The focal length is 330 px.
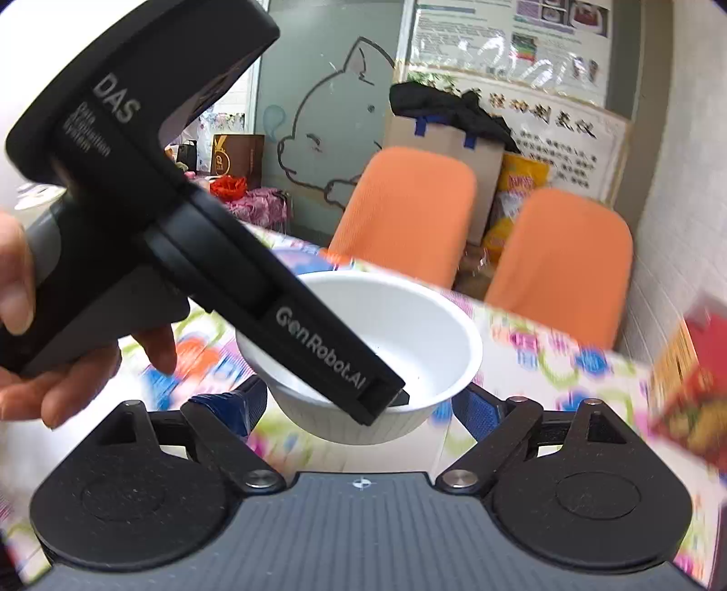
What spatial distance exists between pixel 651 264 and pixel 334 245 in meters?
1.027

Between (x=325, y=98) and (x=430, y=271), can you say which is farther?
(x=325, y=98)

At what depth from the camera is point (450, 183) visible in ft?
2.700

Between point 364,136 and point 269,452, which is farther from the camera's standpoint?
point 364,136

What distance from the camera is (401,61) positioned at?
3.734 ft

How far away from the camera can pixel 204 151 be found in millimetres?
1886

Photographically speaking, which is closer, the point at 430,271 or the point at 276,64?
the point at 430,271

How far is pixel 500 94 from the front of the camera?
103.3 centimetres

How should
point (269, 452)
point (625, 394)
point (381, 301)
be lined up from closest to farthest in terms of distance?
point (381, 301)
point (269, 452)
point (625, 394)

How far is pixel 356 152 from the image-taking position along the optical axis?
1.462 metres

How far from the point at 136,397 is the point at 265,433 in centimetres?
12.9

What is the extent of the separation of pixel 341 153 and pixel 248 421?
156.5cm

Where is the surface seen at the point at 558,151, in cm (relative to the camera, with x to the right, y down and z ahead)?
(71.6, -53.8, 101.9)

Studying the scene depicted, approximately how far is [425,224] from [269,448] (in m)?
0.731

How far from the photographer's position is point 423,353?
160 millimetres

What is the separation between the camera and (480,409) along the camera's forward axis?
10.7 cm

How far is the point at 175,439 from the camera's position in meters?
0.077

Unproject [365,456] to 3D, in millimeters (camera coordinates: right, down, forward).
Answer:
(2, 124, 245)

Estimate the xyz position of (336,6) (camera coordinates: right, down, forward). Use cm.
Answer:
(-12.8, -135.9, 114.9)

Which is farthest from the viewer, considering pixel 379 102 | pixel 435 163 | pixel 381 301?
pixel 379 102

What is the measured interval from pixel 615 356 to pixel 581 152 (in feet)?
3.124

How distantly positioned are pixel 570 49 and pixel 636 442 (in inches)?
54.22

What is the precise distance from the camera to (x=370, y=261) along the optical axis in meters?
0.966
